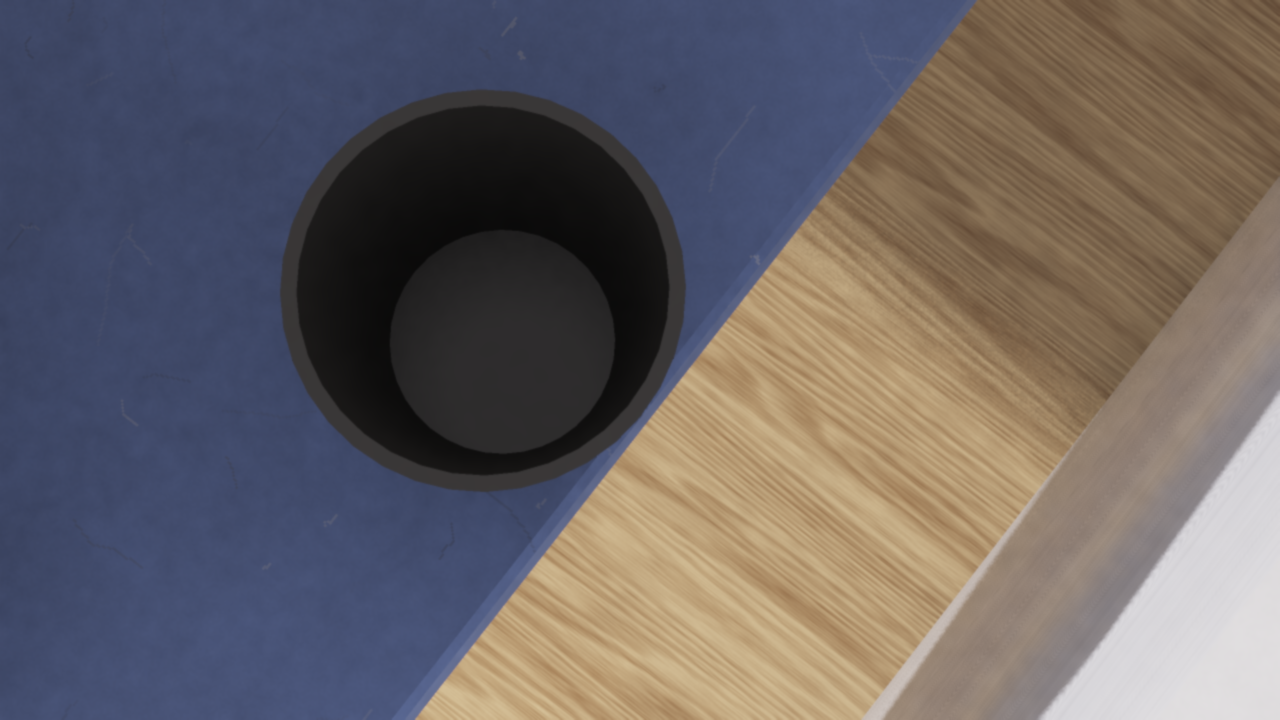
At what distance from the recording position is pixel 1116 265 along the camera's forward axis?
1.383 metres

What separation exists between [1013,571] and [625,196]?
403 millimetres

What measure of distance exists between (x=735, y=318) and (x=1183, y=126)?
18.0 centimetres

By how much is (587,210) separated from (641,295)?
0.022m

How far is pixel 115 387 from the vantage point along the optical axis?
77.3cm

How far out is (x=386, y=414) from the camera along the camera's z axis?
73.2 cm

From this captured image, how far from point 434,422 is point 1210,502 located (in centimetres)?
21.4

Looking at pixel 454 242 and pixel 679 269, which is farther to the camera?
pixel 454 242

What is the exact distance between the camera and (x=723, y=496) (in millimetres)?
1374

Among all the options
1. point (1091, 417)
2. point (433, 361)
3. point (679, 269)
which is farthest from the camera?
point (1091, 417)

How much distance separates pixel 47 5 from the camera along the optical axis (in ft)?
2.565

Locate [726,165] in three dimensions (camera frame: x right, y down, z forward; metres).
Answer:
(0.018, -0.040, 0.777)

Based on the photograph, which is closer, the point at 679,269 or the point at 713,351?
the point at 679,269

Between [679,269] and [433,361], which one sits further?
[433,361]

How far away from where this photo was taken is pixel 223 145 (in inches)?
30.65

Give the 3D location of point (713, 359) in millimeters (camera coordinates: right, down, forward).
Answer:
(27, 0, 1380)

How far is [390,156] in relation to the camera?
0.704 metres

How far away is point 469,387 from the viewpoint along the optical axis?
76.8 centimetres

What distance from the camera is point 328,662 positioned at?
0.766 m

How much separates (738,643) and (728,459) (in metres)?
0.067

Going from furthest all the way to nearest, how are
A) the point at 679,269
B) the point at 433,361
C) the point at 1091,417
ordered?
1. the point at 1091,417
2. the point at 433,361
3. the point at 679,269

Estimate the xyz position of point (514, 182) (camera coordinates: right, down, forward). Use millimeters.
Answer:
(-25, -35, 739)

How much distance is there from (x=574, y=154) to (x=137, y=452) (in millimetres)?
125
